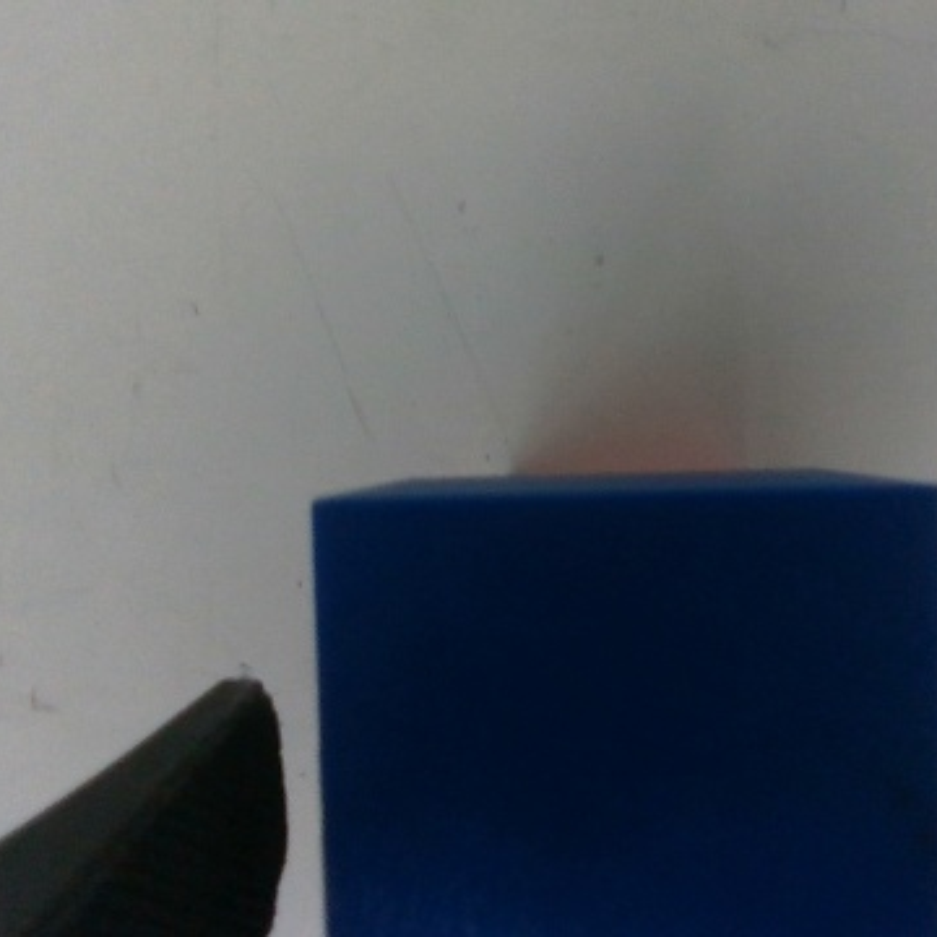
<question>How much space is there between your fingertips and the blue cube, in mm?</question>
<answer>21</answer>
